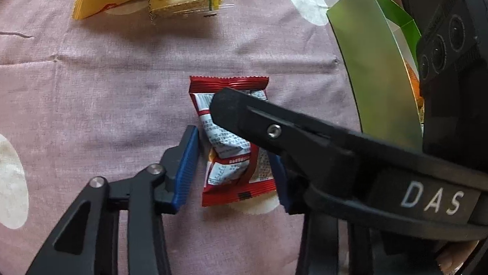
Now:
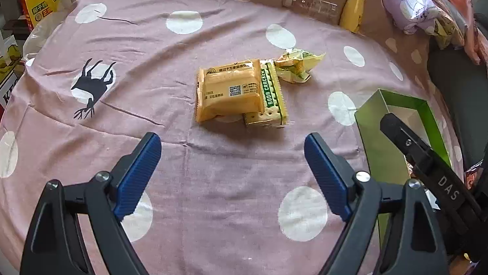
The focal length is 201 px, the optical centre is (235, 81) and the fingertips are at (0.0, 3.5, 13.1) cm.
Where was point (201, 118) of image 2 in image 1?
[82, 12]
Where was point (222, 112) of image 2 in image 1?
out of view
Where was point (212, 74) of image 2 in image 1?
out of view
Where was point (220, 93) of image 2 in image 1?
out of view
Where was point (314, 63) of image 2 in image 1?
out of view
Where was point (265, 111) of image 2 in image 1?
out of view
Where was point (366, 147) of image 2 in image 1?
[346, 60]
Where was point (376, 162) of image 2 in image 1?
[361, 83]
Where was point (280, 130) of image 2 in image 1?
[211, 21]
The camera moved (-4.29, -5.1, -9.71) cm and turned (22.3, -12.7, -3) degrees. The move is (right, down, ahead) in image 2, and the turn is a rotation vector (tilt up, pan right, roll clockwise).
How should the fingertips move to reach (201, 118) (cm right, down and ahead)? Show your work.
Match in image 1: (82, 12)
Lens distortion: too large to triangulate
Depth by eye ≈ 24.4 cm
Right of the camera = (x − centre x) × depth ÷ focal length = (201 − 235) × 24.4 ÷ 201 = -4.1 cm
Down from the camera = (y − centre y) × depth ÷ focal length = (118 − 81) × 24.4 ÷ 201 = 4.5 cm
Offset = (right, down, depth) − fingertips = (-4.1, 4.5, 24.4) − (0.0, 3.5, 13.1) = (-4.1, 1.0, 11.3) cm
Would closing now pinch that exact spot? no
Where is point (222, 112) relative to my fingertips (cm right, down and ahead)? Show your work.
Match in image 1: out of view, so can't triangulate
Depth by eye ≈ 24.6 cm
Right of the camera = (x − centre x) × depth ÷ focal length = (222 − 235) × 24.6 ÷ 201 = -1.6 cm
Down from the camera = (y − centre y) × depth ÷ focal length = (112 − 81) × 24.6 ÷ 201 = 3.8 cm
Offset = (right, down, depth) − fingertips = (-1.6, 3.8, 24.6) − (0.0, 3.5, 13.1) = (-1.6, 0.3, 11.5) cm
Would closing now pinch that exact spot? no
